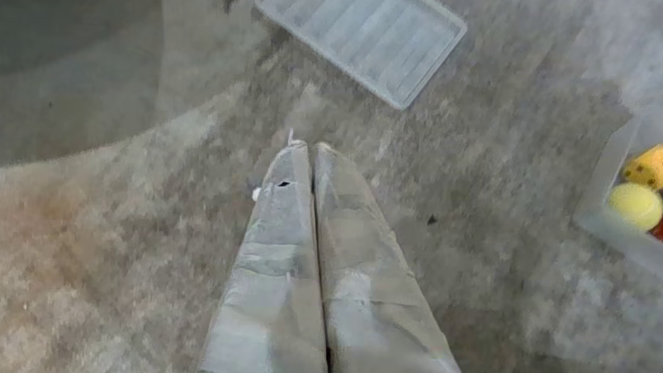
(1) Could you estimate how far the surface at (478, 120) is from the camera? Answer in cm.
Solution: 78.3
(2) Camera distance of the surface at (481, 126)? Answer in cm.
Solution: 78.0
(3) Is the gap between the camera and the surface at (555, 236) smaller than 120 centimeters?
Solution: Yep.
